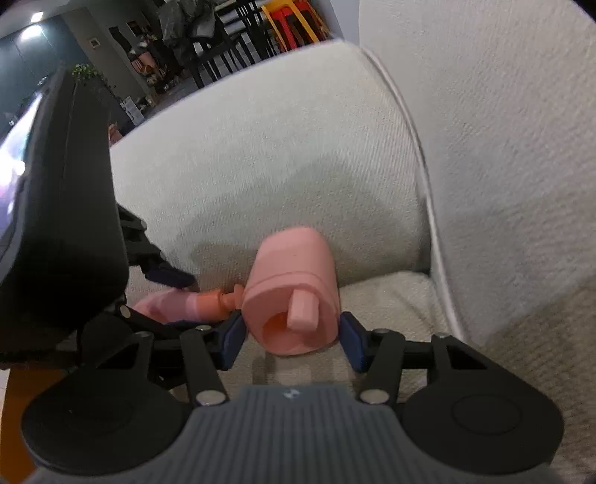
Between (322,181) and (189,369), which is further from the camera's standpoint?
(322,181)

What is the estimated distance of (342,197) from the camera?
8.13 inches

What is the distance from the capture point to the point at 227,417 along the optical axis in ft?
0.164

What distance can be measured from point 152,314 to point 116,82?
14.856ft

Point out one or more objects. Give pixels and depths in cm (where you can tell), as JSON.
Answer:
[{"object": "bottle", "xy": [178, 302]}, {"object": "seat cushion", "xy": [409, 297]}, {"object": "pink cup-shaped toy", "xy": [294, 290], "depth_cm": 12.5}]

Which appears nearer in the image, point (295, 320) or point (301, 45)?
point (295, 320)

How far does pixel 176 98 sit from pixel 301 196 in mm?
3644

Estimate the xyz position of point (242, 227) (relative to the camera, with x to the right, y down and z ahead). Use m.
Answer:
(-0.044, -0.020, 0.219)

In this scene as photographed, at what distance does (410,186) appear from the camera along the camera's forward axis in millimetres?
198

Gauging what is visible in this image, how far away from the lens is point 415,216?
200 mm

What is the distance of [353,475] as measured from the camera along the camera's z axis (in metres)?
0.035

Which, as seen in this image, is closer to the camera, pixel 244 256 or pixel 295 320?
pixel 295 320

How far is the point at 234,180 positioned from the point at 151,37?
5.766 meters

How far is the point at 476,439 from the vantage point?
0.124 ft

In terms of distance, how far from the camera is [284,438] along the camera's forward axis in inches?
1.78

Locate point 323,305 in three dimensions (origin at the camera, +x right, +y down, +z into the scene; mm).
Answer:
(12, 24, 123)

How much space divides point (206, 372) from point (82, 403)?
3.6 cm

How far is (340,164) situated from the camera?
0.206m
